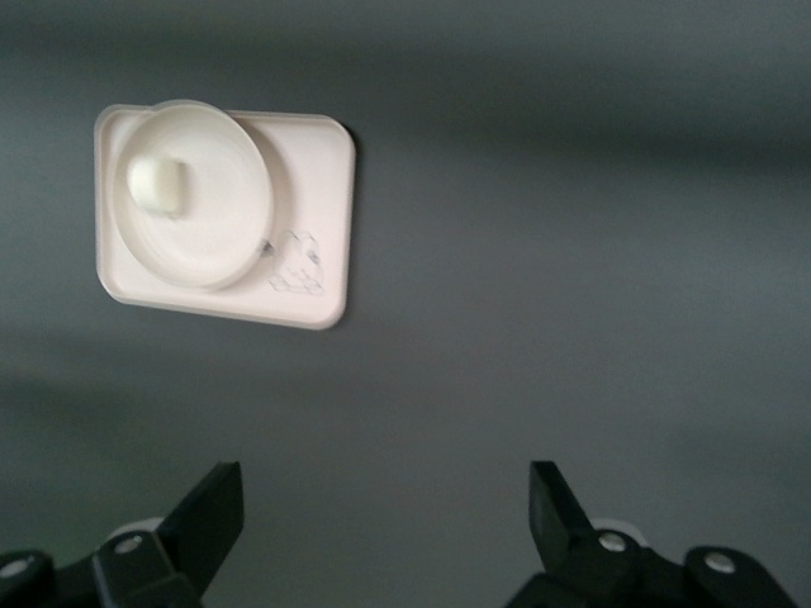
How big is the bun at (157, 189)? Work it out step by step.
Actual size ≈ 6.1 cm
Edges: (157, 156), (157, 214)
Size in the image = 214 − 156 = 58 px
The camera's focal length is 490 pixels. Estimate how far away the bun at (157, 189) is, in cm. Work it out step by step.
Distance from the camera = focal length × actual size / size in the image = 490 × 6.1 / 58 = 51.5 cm
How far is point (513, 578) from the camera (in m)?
0.557
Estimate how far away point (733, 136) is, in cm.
44.6
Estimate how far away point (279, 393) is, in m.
0.574
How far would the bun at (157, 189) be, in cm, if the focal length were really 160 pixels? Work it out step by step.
Distance from the camera = focal length × actual size / size in the image = 160 × 6.1 / 58 = 16.8 cm
